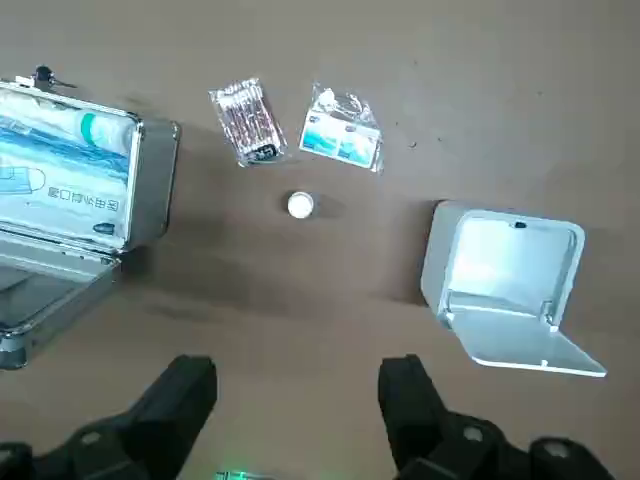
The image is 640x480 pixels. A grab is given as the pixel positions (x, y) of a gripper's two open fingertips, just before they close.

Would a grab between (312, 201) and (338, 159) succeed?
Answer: No

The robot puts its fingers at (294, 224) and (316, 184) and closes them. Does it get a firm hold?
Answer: Yes

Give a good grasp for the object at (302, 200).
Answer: [[285, 193], [319, 211]]

